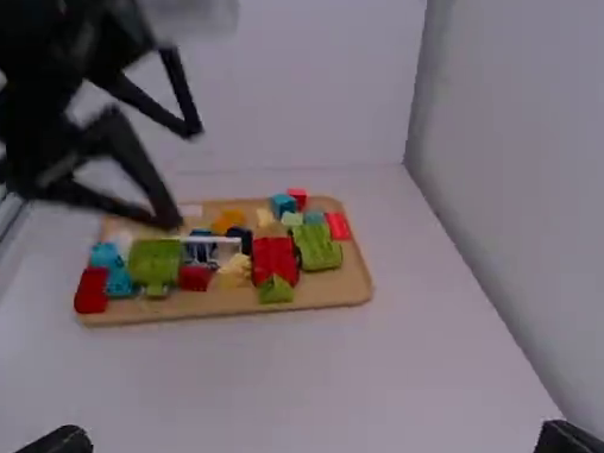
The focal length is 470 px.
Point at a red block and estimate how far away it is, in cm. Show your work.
Position in the image: (193, 276)
Edge pixels: (178, 278), (209, 278)
Apparent size = 209 - 178 = 31 px
Physical size ~ 4.0 cm
Depth = focal length * physical size / apparent size = 470 * 4.0 / 31 = 60.6 cm
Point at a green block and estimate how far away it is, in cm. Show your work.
Position in the image: (319, 250)
Edge pixels: (299, 252), (335, 241)
Apparent size = sqrt((335 - 299)**2 + (252 - 241)**2) = 38 px
Physical size ~ 5.5 cm
Depth = focal length * physical size / apparent size = 470 * 5.5 / 38 = 68.0 cm
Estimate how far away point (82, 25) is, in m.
0.22
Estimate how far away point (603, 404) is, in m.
0.46
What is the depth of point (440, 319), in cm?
59.2
